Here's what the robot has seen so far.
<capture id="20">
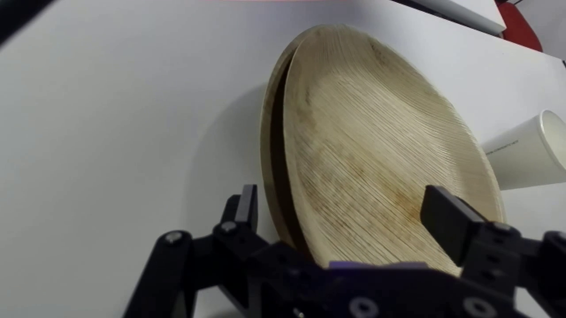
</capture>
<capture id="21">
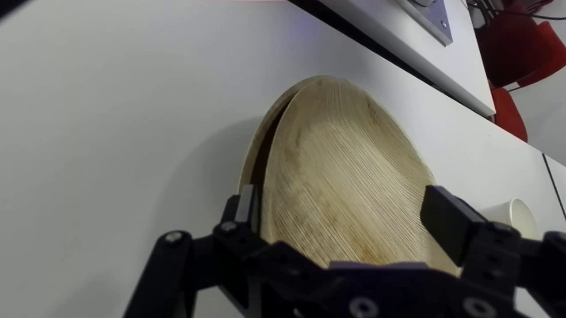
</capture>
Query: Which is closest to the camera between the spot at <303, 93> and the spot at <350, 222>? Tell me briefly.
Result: It looks like the spot at <303, 93> is nearer.
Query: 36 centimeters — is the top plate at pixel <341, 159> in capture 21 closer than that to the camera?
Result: Yes
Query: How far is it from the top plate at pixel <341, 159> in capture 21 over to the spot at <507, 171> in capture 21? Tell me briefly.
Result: It's about 51.8 centimeters.
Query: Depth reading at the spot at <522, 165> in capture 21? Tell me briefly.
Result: The depth is 66.2 centimeters.
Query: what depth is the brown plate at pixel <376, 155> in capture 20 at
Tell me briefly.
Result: 25.2 centimeters.
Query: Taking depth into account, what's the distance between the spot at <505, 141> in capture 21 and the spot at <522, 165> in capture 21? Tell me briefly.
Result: That's roughly 7.2 centimeters.
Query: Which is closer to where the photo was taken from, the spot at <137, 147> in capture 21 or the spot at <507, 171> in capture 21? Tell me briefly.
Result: The spot at <137, 147> in capture 21, I think.
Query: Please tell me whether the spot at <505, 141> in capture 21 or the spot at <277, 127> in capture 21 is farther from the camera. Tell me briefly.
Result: The spot at <505, 141> in capture 21 lies farther out.
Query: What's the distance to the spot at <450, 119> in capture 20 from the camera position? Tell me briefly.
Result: Around 30.7 centimeters.
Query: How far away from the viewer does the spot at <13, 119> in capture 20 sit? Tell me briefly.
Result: Approximately 16.6 centimeters.
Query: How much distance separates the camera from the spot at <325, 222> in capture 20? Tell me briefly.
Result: Roughly 19.8 centimeters.
